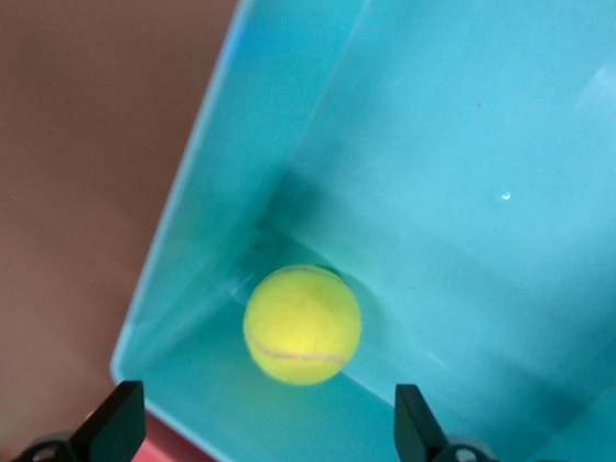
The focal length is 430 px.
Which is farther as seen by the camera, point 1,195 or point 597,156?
point 1,195

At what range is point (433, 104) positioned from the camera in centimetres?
25.5

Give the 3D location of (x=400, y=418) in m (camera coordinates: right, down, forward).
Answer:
(0.030, 0.061, 0.138)

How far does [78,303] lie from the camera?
415mm

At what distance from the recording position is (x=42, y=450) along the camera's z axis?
0.342 feet

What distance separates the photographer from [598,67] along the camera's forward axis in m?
0.22

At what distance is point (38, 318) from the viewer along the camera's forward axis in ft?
1.45

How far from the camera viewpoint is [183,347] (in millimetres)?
263

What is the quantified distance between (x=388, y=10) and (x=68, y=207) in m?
0.31

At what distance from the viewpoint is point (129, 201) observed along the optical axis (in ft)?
1.17

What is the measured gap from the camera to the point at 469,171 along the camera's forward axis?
0.26 metres

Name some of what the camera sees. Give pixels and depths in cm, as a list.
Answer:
- blue bin (476, 169): 26.1 cm

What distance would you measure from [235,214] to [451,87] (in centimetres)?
14.6

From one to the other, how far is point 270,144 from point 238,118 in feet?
0.19

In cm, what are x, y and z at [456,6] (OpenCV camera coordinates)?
(8.1, -12.2, 23.3)

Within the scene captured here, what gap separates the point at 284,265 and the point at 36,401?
0.39 m

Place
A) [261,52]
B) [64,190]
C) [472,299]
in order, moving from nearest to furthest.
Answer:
[261,52] → [472,299] → [64,190]

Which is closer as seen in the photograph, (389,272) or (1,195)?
(389,272)
